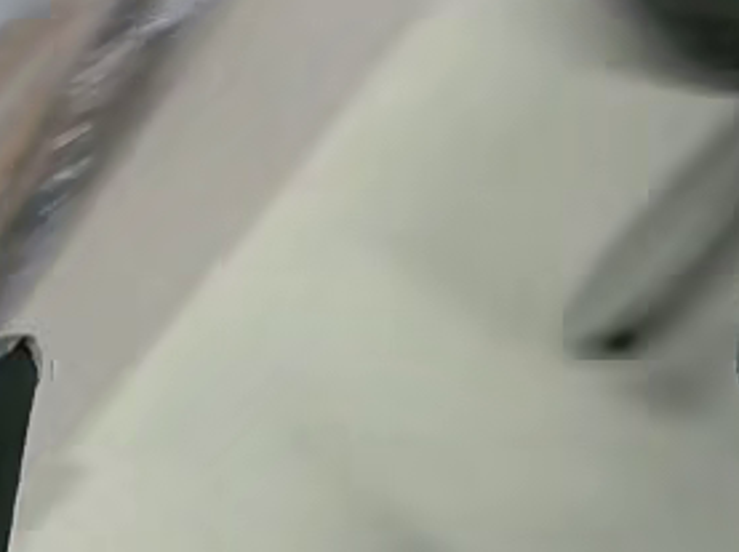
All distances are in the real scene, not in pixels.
the point at x=273, y=209 / the point at x=433, y=521 distance: 0.14 m
estimated 3D distance, the point at x=398, y=534 to the point at x=30, y=252: 0.20 m
the point at x=433, y=521 z distance from camera: 0.18 m
d(the point at x=116, y=425, the point at x=54, y=129): 0.13 m
depth of the point at x=116, y=425: 0.28 m
greater camera distance (the point at x=54, y=129, the point at x=398, y=534): The point at x=54, y=129
the point at x=30, y=252 distance from lens: 0.34 m
distance from camera to the point at x=244, y=276: 0.28 m
